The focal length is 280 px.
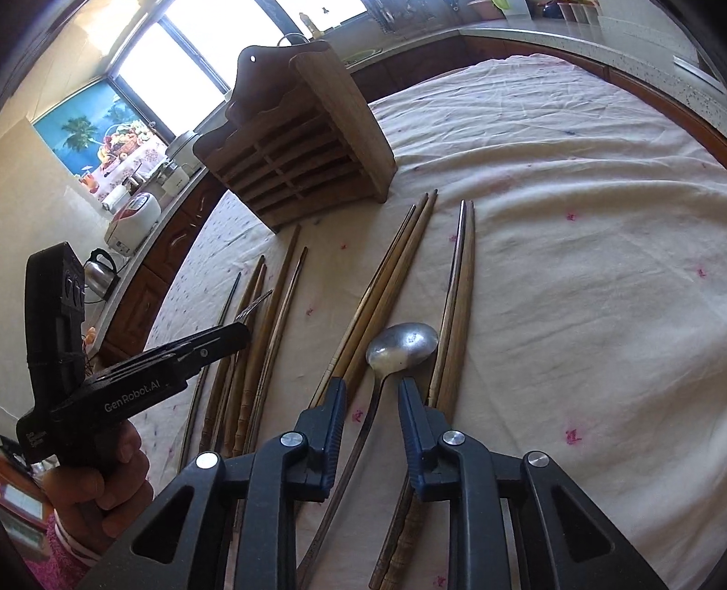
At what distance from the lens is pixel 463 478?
0.194 ft

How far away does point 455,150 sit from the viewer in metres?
0.22

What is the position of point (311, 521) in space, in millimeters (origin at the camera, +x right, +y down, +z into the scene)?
(-26, 110, 104)

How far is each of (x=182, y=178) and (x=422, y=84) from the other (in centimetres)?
153.1

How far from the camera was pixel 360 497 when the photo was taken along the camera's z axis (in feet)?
0.34

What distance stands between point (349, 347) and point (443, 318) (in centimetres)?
5.2

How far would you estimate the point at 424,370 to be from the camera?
12.5 centimetres

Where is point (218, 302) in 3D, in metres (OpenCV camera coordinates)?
(-0.157, 0.006, 0.279)

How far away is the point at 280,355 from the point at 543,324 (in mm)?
157

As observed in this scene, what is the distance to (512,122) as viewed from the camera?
20.7 centimetres

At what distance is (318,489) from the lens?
6.4 centimetres

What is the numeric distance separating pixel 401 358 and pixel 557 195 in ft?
0.46

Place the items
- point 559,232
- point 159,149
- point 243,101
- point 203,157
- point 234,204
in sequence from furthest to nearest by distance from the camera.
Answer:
point 159,149
point 234,204
point 203,157
point 243,101
point 559,232

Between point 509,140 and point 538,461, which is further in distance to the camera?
point 509,140

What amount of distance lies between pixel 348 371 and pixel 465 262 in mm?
86

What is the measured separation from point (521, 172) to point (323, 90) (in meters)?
0.15

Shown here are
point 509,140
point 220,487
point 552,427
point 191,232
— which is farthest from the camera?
point 191,232

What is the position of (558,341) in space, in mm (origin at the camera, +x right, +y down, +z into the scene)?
(84, 19, 100)

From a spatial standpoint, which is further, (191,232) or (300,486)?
(191,232)

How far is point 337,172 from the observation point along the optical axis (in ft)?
0.70

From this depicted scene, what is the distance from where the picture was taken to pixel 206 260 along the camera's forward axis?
1.269 feet

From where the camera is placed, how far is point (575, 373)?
0.290 feet

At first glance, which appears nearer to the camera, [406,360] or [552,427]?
[552,427]
